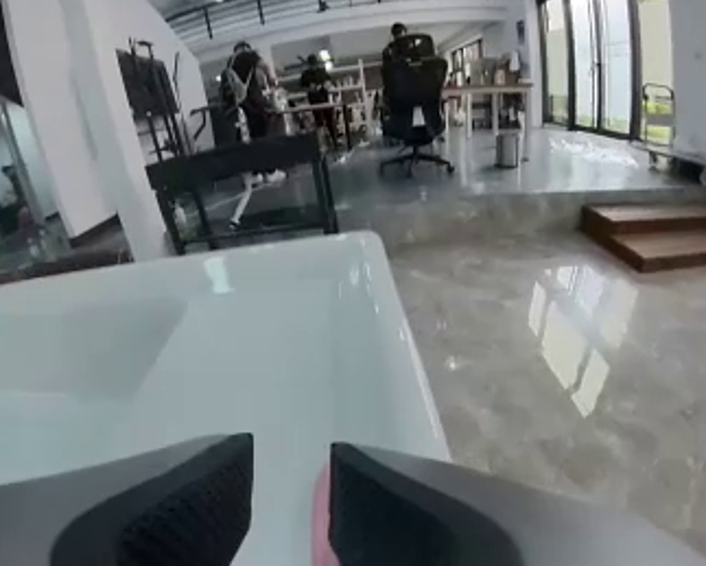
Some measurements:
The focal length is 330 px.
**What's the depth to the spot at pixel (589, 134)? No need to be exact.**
3.9 m.

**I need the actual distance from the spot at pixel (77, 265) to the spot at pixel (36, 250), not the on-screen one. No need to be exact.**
0.9 m.

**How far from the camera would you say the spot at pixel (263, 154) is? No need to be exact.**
1.5 m.

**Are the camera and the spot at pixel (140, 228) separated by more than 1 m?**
Yes.

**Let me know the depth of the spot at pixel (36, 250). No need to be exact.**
2.2 m.

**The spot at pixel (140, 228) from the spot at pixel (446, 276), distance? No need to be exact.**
2.0 m.

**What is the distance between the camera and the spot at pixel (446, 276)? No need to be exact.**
1.8 m.

